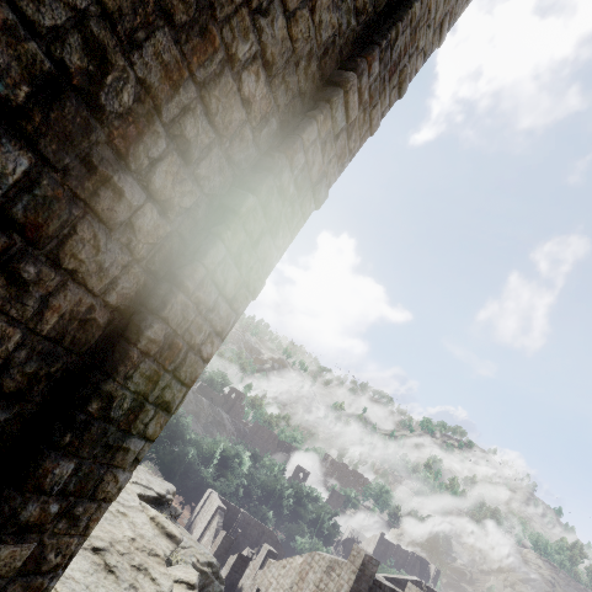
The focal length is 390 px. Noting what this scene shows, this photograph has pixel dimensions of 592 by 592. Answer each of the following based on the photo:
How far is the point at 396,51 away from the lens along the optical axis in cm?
570

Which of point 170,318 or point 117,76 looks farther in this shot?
point 170,318

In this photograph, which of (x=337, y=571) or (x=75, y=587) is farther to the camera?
(x=337, y=571)

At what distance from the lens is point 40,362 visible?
125 inches

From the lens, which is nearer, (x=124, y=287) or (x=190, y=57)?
(x=190, y=57)

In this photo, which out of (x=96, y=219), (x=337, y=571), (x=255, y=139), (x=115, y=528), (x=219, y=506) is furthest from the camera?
(x=219, y=506)

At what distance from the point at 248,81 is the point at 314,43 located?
125 centimetres

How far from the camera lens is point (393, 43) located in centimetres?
550

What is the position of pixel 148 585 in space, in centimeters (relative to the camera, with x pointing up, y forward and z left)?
(-602, 877, 311)

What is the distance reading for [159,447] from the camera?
56688 millimetres

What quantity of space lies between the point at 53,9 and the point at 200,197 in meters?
1.91

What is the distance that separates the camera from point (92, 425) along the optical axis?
356 centimetres

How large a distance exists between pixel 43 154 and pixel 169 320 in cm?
182

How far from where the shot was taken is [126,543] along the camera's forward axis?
30.7 feet

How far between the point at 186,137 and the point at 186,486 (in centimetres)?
6184

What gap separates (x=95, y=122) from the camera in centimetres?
274

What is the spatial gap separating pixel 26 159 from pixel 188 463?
2425 inches

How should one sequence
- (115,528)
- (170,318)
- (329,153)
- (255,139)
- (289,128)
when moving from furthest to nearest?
(115,528) → (329,153) → (289,128) → (255,139) → (170,318)

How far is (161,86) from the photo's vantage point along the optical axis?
3.06m

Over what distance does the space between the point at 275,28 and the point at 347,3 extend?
1.50 meters

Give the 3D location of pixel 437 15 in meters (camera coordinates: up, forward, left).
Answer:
(4.82, 6.39, -2.42)

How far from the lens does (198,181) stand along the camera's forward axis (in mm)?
3845

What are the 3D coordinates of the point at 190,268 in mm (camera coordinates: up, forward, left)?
(287, 3925, 1062)
